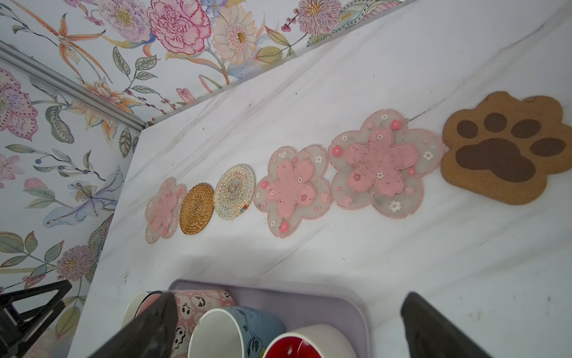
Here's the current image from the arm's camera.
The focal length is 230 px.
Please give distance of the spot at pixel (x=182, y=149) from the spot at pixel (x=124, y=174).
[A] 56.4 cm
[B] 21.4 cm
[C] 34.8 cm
C

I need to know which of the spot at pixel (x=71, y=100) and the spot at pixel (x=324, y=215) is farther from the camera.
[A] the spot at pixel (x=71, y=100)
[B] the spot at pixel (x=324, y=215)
A

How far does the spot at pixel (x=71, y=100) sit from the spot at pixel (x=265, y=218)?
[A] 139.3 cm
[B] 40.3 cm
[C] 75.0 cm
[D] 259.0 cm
C

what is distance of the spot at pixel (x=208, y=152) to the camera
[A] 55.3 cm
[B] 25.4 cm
A

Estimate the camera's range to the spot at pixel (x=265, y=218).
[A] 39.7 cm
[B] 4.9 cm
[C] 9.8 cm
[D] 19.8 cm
A

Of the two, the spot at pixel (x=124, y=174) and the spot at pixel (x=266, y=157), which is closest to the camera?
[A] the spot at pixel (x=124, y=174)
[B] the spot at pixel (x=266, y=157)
B

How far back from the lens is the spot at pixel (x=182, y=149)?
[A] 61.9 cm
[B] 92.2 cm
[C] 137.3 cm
A

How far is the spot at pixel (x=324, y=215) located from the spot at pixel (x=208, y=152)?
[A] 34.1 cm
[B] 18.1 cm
A

